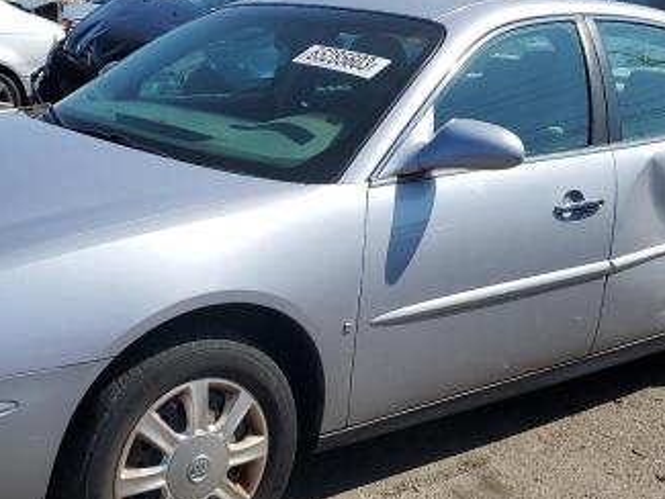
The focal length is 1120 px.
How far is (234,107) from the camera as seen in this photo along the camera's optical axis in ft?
12.0

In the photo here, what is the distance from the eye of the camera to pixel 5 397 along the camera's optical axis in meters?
2.48

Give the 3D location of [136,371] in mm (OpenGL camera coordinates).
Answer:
(-474, -294, -2672)

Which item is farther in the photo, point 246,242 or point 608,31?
point 608,31

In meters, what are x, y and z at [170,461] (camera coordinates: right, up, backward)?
(-0.41, -0.54, -2.82)

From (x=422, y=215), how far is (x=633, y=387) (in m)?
1.90

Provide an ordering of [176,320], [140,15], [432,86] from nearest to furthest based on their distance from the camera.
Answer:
[176,320], [432,86], [140,15]

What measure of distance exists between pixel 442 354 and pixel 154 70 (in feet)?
4.90

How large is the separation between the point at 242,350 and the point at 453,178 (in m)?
0.90

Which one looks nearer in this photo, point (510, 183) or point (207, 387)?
point (207, 387)

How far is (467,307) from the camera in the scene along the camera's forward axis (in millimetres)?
3453

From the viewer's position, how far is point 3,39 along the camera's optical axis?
8898 millimetres

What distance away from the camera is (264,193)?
3.05 metres

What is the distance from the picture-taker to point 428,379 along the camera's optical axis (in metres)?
3.45

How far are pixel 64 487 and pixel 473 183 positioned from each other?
1.53 metres

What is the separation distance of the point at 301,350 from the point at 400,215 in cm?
48

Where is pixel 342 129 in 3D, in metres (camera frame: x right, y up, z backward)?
(0.03, 0.35, -3.34)

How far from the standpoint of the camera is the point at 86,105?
388cm

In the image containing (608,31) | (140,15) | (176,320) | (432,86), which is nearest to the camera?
(176,320)

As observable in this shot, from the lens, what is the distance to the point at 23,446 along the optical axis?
2.53 meters

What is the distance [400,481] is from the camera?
3.70 metres

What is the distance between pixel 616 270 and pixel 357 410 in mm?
1197
